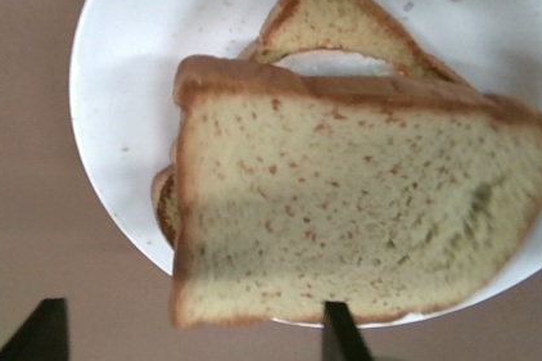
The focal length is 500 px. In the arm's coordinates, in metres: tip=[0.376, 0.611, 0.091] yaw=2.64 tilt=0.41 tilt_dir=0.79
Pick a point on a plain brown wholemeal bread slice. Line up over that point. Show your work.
Plain brown wholemeal bread slice: at (378, 194)
Where the gripper would land: (209, 267)
Error right in the picture ≈ 0.060 m
Error up in the picture ≈ 0.028 m
Picture right, in the arm's axes = (cos(yaw), sin(yaw)) = (cos(2.64), sin(2.64)) = (-0.877, 0.481)
Picture up, in the arm's axes = (-sin(yaw), cos(yaw)) = (-0.481, -0.877)
Move = error right × picture right + error up × picture up = 0.060 × (-0.877, 0.481) + 0.028 × (-0.481, -0.877) = (-0.066, 0.004) m
Goal = tip + move = (0.376, 0.611) + (-0.066, 0.004) = (0.310, 0.615) m
Distance to move = √((-0.066)² + 0.004²) = 0.066 m
Lined up already (within 0.02 m)? 0.066 ≥ 0.02, so no
